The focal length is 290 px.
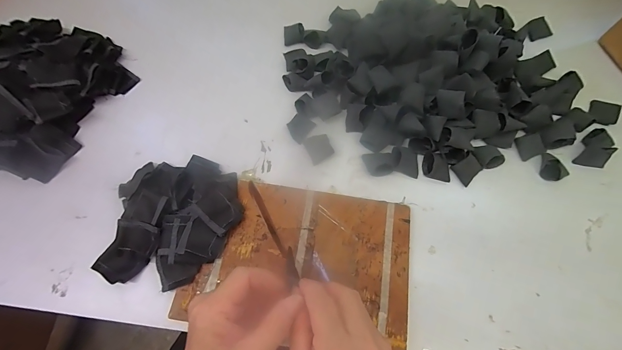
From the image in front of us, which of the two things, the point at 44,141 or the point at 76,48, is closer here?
the point at 44,141

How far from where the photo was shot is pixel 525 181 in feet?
1.348

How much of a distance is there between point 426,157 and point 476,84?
0.118 meters

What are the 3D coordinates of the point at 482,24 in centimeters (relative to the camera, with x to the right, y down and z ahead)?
(30.1, -26.3, 50.1)

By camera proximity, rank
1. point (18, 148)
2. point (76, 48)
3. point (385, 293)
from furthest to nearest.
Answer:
1. point (76, 48)
2. point (18, 148)
3. point (385, 293)

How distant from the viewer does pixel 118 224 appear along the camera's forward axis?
35.2 centimetres

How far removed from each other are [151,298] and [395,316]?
0.292 metres

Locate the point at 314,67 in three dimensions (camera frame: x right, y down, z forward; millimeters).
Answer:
(6, -174, 463)

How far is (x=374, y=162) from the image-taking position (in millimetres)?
416

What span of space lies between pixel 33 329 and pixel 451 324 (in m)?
1.066

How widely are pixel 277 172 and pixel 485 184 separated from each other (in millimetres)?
298

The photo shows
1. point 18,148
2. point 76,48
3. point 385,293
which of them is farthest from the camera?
point 76,48

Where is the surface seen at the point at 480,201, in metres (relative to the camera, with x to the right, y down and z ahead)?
(0.237, 0.036, 0.400)

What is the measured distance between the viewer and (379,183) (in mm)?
409

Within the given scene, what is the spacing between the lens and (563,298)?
1.171ft

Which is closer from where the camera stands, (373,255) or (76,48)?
(373,255)

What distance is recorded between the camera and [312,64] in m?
0.463

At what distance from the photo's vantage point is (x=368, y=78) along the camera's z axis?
421 mm

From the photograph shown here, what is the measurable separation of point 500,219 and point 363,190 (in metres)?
0.191

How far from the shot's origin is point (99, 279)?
0.353m

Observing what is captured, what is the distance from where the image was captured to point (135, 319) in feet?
1.109

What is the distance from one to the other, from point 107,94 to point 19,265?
10.21 inches

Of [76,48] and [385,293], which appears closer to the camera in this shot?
[385,293]
